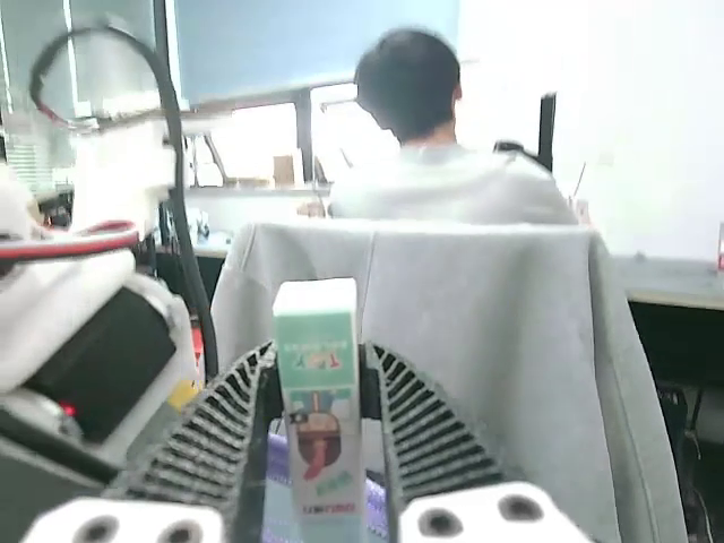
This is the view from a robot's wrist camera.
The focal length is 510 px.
- As seen in the photo, which lies farther from the camera: pixel (622, 89) or pixel (285, 32)?
a: pixel (622, 89) b: pixel (285, 32)
- b
- Is pixel (631, 102) in front of pixel (388, 196), as seen from the camera?
a: No b: Yes
- a
- What's the camera depth reading for pixel (136, 482)?
a: 0.3 feet b: 1.0 feet c: 1.9 feet d: 0.5 feet
- a
- what is distance of pixel (631, 397) to the camera
a: 1.1 feet b: 1.9 feet
- b
